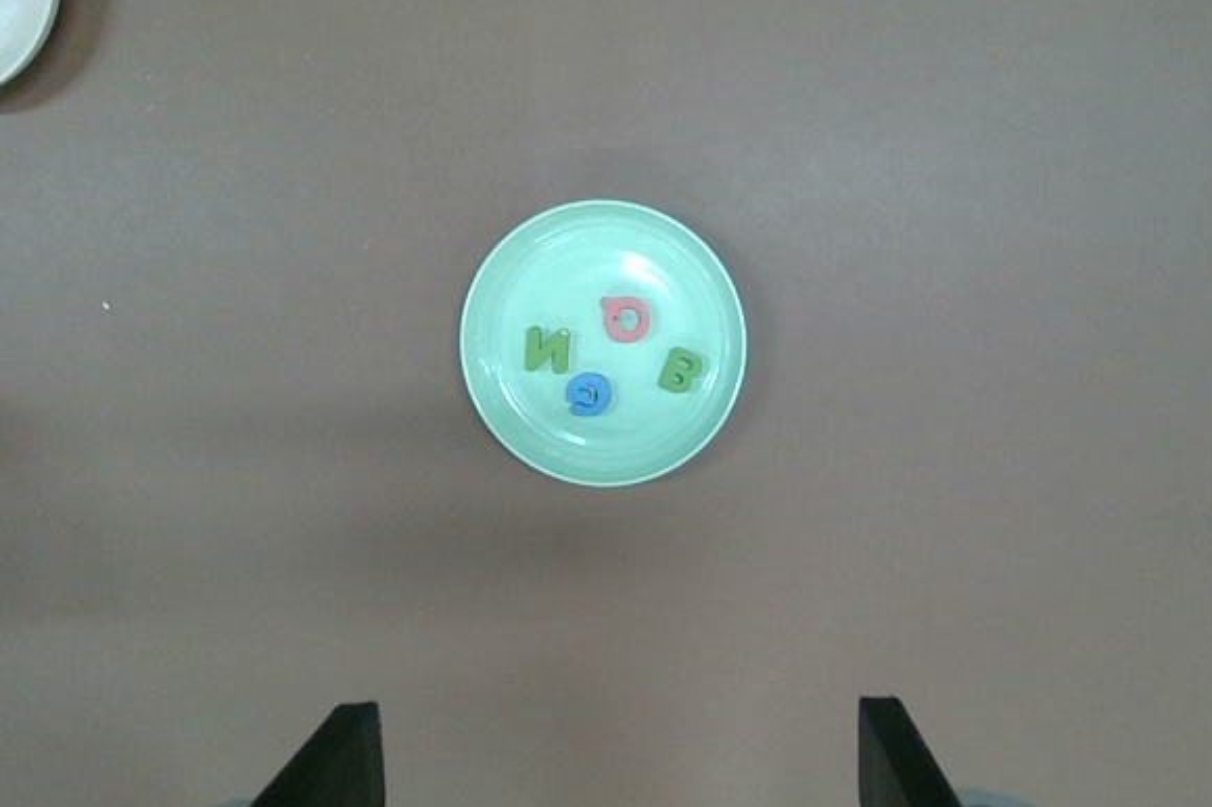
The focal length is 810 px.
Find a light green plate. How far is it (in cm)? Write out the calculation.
Pixel: (600, 327)
Edge pixels: (602, 201), (602, 486)
Span in the image = 486 - 201 = 285 px
Physical span ≈ 19.8 cm
Distance = focal length × physical span / span in the image = 810 × 19.8 / 285 = 56.3 cm
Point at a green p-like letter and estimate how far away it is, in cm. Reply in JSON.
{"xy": [554, 348], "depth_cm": 57.9}
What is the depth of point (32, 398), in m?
0.60
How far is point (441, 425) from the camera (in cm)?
59.6
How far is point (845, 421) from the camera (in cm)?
59.0
